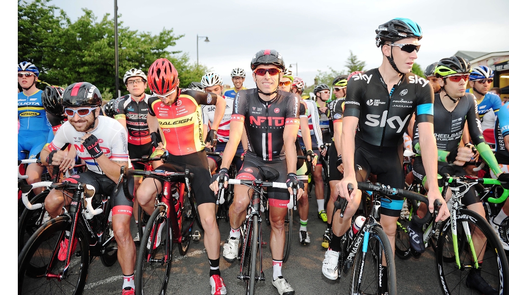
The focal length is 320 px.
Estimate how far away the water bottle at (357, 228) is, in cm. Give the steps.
Edges: (363, 216), (349, 238)
Actual span ~ 25.9 cm
Apparent span = sqrt((363 - 349)**2 + (238 - 216)**2) = 26 px
Distance from the camera = focal length * actual span / apparent span = 320 * 25.9 / 26 = 318.8 cm
